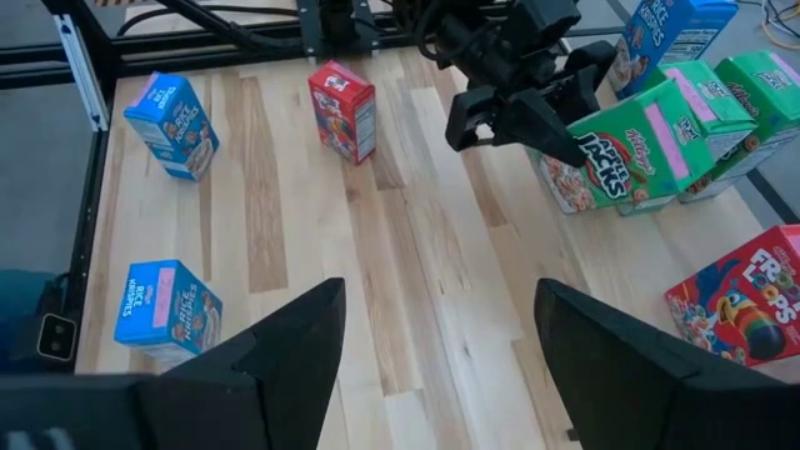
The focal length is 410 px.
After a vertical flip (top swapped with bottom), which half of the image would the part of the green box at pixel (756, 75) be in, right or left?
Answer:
Right
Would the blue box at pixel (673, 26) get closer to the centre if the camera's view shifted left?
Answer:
No
